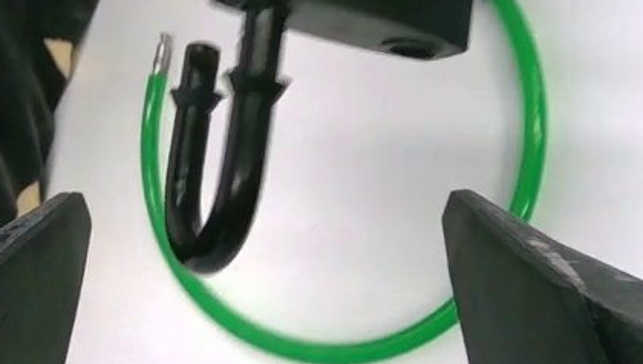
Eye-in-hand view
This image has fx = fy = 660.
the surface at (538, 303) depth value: 9.6 cm
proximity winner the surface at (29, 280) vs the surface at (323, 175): The surface at (29, 280)
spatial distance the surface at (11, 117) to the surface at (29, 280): 45.7 cm
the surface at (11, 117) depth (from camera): 50.9 cm
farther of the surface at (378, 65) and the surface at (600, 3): The surface at (378, 65)
